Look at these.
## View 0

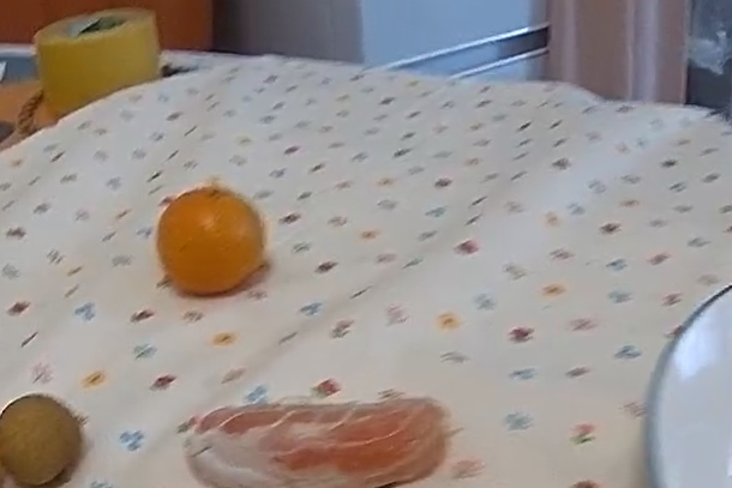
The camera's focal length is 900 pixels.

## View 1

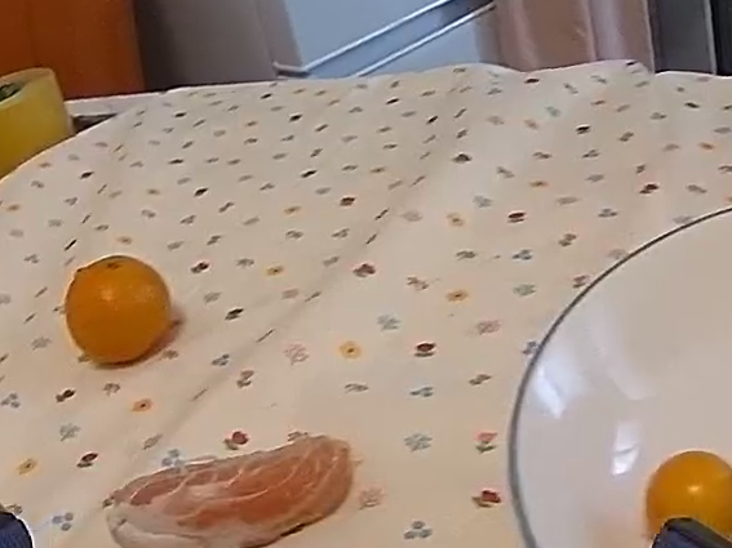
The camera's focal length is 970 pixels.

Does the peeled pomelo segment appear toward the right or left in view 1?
left
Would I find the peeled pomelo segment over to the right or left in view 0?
left
